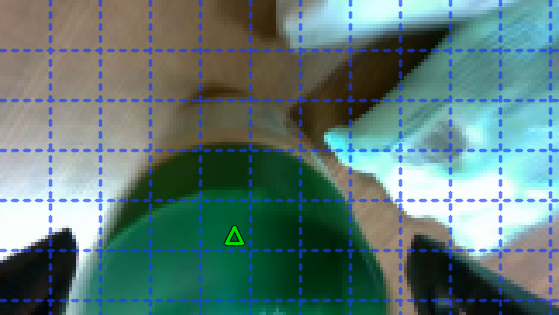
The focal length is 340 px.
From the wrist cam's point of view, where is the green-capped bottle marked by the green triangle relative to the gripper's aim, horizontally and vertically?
left 1 millimetre, then up 23 millimetres

